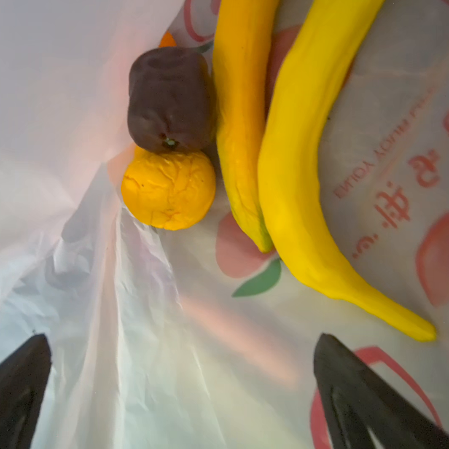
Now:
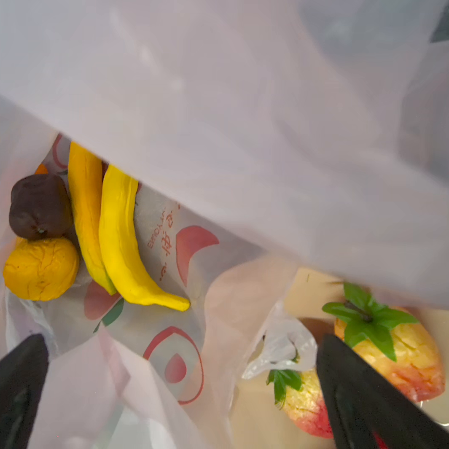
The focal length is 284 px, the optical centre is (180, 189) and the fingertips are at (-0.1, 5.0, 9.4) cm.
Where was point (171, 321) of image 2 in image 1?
[376, 337]
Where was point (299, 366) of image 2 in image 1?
out of view
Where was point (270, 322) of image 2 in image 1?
out of view
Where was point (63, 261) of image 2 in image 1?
[201, 187]
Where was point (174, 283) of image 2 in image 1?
[398, 280]
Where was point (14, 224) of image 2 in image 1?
[133, 127]
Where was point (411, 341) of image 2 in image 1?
out of view
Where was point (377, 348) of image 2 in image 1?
out of view
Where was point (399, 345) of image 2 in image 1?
out of view
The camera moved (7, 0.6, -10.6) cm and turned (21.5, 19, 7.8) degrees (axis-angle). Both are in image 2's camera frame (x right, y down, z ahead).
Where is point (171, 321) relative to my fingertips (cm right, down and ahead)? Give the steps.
Same point in image 1: (376, 337)
Lens distortion: small
With the camera's turn undone = (376, 337) rotated by (-21.5, -19, -7.8) degrees = (318, 435)
Shift in x = 318 - 171 = 147 px
Pixels from centre = 318 - 180 = 138 px
Depth = (focal length * move right - pixels from centre * move ahead) / shift = (284 * 7 - 138 * (-10.6)) / 147 = (1988 - (-1462.8)) / 147 = 3450.8 / 147 = 23.5 cm
Right of the camera ~ -0.8 cm
Down from the camera ~ 10.2 cm
From the fingertips = (right, down, depth) - fingertips = (-0.8, 10.2, 23.5) - (-0.1, 5.0, 9.4) = (-0.7, 5.2, 14.1) cm
Would the fingertips close on that exact spot? no
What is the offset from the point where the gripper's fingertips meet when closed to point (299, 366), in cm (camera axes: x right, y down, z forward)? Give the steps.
Same point in image 1: out of view, so can't triangulate
Depth by eye ~ 14.0 cm
Right of the camera ~ 5.8 cm
Down from the camera ~ 8.2 cm
From the fingertips = (right, down, depth) - fingertips = (5.8, 8.2, 14.0) - (-0.1, 5.0, 9.4) = (5.9, 3.2, 4.6) cm
Would the fingertips close on that exact spot? no
